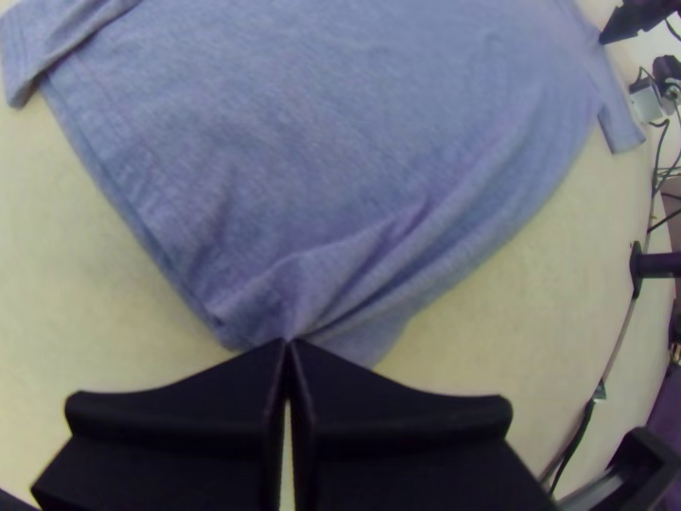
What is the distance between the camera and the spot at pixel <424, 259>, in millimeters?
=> Maybe 159 millimeters.
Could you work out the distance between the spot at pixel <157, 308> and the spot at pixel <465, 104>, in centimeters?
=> ~21.2 centimeters
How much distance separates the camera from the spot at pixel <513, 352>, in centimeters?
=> Around 18.8 centimeters.
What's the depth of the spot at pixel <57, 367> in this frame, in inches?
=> 4.2 inches.
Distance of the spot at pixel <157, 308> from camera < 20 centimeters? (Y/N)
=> Y.
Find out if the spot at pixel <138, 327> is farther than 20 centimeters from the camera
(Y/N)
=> N.
